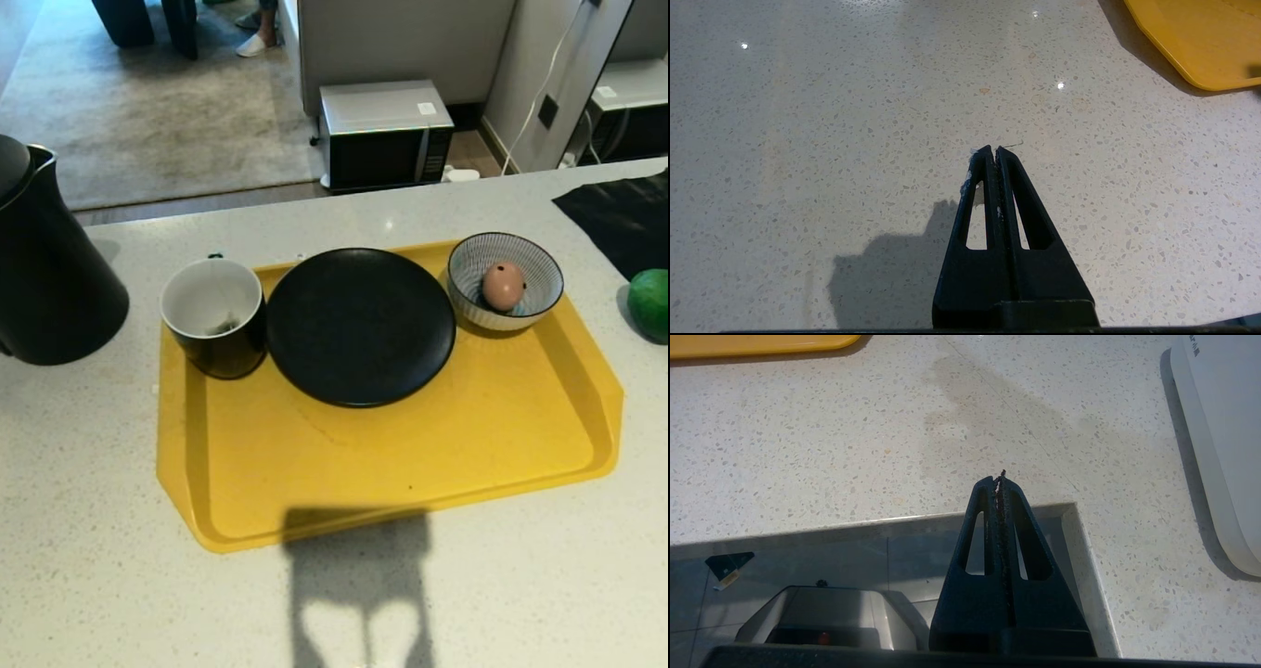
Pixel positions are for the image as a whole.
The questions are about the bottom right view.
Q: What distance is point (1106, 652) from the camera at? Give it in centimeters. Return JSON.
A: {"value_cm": 20.6}
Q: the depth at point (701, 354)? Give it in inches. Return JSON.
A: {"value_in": 10.1}
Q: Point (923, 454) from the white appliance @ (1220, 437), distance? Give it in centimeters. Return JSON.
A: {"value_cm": 21.4}
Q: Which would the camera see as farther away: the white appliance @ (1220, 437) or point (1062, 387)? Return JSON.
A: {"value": "point (1062, 387)"}
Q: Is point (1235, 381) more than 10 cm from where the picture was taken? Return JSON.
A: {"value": true}
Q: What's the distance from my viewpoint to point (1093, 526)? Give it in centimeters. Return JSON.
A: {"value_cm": 22.8}
